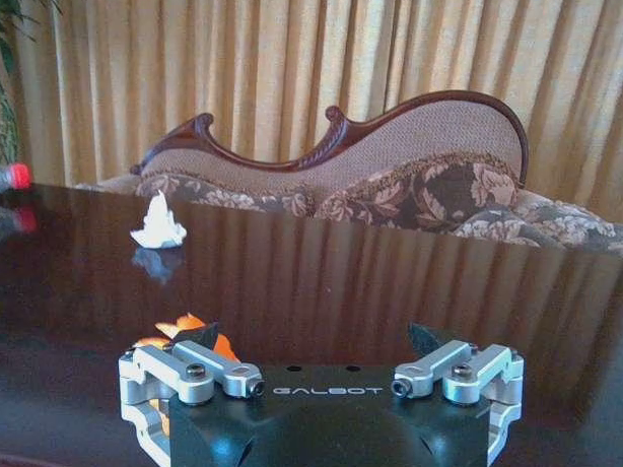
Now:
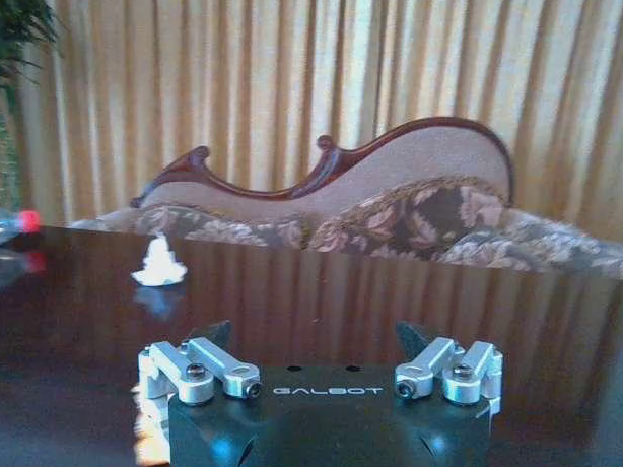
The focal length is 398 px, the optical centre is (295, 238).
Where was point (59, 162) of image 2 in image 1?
[58, 126]
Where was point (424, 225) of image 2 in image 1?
[433, 202]
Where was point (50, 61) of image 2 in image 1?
[48, 16]
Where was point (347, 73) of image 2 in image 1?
[359, 42]
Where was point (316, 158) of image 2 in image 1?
[323, 130]
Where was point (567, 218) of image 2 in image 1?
[580, 201]
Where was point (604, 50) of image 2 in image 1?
out of view
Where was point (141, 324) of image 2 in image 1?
[139, 287]
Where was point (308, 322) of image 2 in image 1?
[321, 291]
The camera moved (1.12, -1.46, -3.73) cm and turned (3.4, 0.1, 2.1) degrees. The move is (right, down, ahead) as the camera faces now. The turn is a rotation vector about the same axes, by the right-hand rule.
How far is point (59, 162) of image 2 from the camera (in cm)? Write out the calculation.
Match in image 1: (58, 126)
Lens distortion: small
With the camera's turn undone = (58, 126) rotated by (-3.4, -0.1, -2.1) degrees = (57, 160)
Disparity in x = 57 - 59 = -2 px, too small to triangulate
Depth by eye ≈ 242.1 cm
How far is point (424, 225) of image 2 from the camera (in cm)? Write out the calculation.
Match in image 1: (433, 202)
Lens distortion: small
With the camera's turn undone = (433, 202) rotated by (-3.4, -0.1, -2.1) degrees = (431, 221)
Disparity in x = 431 - 424 = 7 px, too small to triangulate
Depth by eye ≈ 144.3 cm
